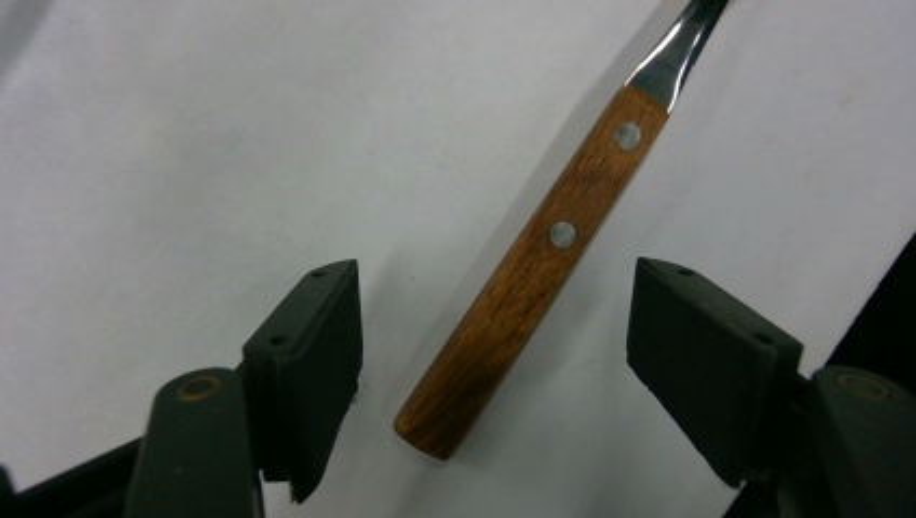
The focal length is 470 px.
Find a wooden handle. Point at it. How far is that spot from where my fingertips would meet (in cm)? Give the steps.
Where the fingertips would meet: pixel (497, 290), depth ≈ 11.4 cm
Wooden handle: pixel (465, 372), depth ≈ 11.2 cm
Ahead = object depth − fingertip depth = 11.2 − 11.4 = -0.2 cm
Right of the fingertips ≈ -0.8 cm
Down from the fingertips ≈ 1.9 cm
Straight-line distance = √(ahead² + right² + down²) = √((-0.2)² + (-0.8)² + 1.9²) = 2.1 cm
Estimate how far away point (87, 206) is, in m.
0.115
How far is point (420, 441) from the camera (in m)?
0.113
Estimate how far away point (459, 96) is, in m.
0.117
